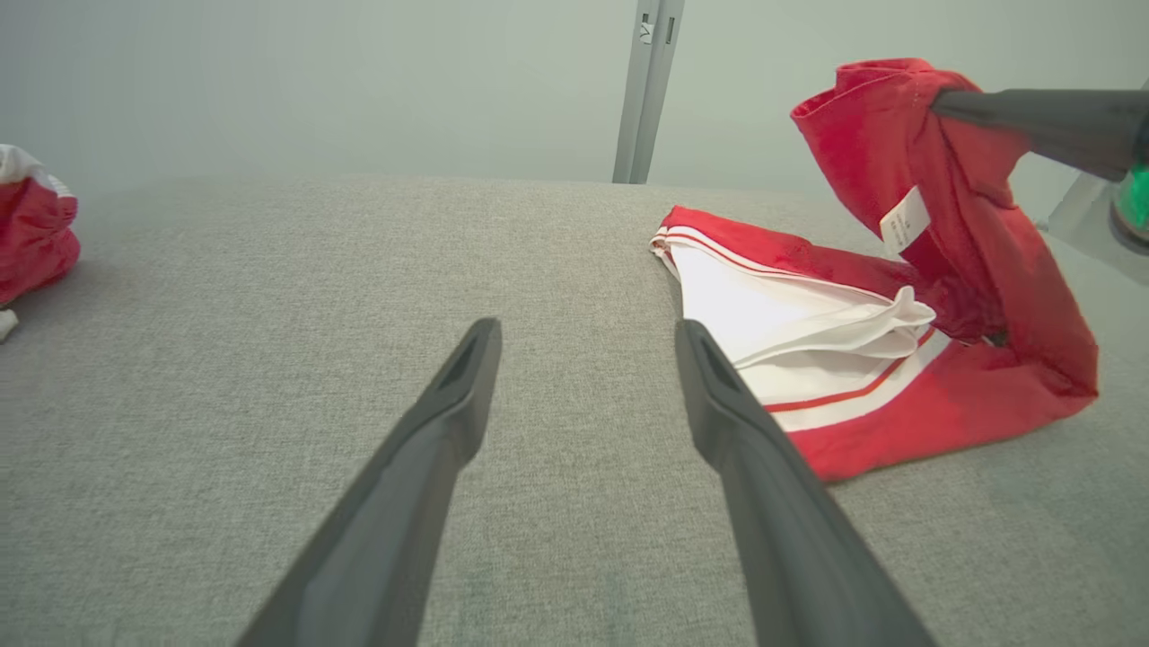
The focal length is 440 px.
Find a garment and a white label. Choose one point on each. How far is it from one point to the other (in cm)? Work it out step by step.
Garment: pixel (851, 333), depth ≈ 23.1 cm
White label: pixel (903, 223), depth ≈ 23.9 cm
Offset in the image plane ≈ 7.0 cm
Depth offset = 23.9 − 23.1 = 0.8 cm
Straight-line distance = √(offset in the image plane² + depth offset²) = √(7.0² + 0.8²) = 7.0 cm
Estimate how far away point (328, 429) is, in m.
0.192
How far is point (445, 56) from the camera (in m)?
0.627
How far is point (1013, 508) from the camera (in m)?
0.198
